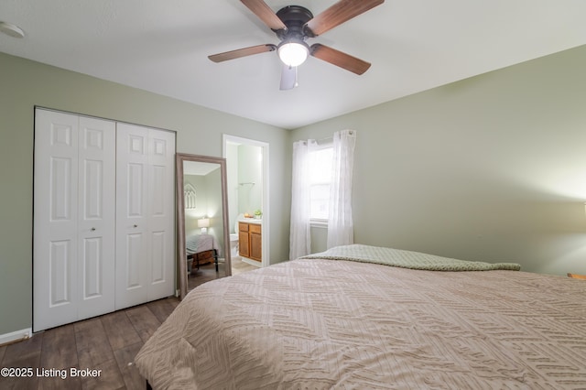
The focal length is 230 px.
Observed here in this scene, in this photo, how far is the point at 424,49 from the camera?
1.97 metres

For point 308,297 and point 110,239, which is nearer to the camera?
point 308,297

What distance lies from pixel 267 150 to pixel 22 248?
9.86 feet

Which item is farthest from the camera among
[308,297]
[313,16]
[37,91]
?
[37,91]

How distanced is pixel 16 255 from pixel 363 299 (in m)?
2.91

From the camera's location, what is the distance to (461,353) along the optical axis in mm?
806

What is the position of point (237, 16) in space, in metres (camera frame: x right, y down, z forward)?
(-0.39, -1.24, 1.62)

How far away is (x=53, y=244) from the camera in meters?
2.21

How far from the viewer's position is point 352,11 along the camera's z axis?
1.27 m

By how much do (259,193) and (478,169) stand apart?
3.60m

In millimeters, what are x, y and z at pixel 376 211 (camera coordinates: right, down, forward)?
(1129, 228, 3129)

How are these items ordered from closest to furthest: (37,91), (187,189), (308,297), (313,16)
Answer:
1. (308,297)
2. (313,16)
3. (37,91)
4. (187,189)

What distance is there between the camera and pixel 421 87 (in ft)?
8.69

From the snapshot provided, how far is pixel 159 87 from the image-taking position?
266cm

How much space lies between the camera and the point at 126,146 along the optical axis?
2619 mm

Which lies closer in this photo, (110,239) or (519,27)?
(519,27)

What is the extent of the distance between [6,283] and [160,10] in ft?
8.45

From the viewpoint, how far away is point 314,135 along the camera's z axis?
3.88 meters

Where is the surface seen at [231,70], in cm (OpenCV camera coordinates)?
(-60, -122, 227)

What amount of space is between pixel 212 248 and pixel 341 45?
2.84 m

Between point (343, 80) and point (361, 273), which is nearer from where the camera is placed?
point (361, 273)

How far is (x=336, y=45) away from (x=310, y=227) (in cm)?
267

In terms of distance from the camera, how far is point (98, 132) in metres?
2.45
